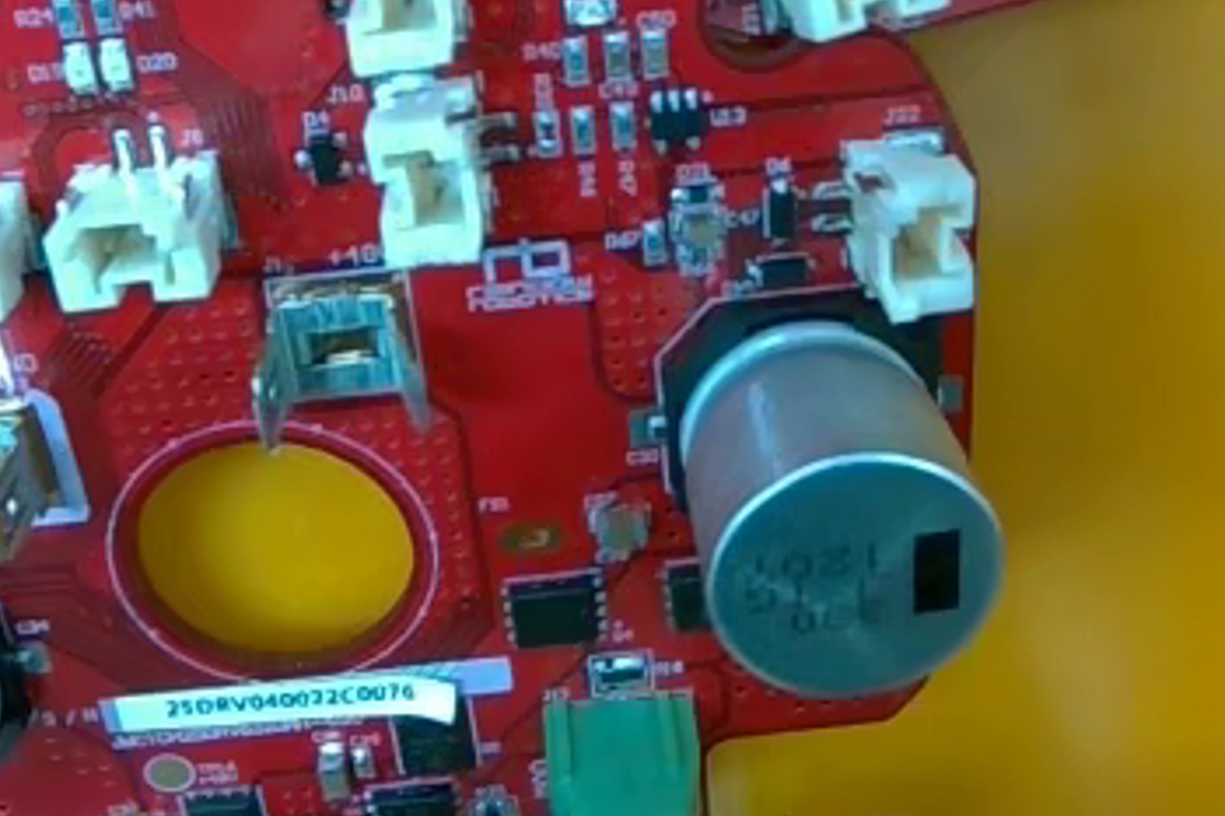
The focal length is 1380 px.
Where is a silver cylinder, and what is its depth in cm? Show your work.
Pixel: (824, 506)
Edges: (742, 347), (909, 682)
Size in the image = √((909 - 742)² + (682 - 347)²) = 374 px
Real size ≈ 2.3 cm
Distance = focal length · real size / size in the image = 1380 · 2.3 / 374 = 8.5 cm
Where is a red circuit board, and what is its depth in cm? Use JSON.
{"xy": [540, 379], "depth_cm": 9.0}
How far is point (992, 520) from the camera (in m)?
0.079
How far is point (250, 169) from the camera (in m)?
0.083
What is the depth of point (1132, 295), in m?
0.097
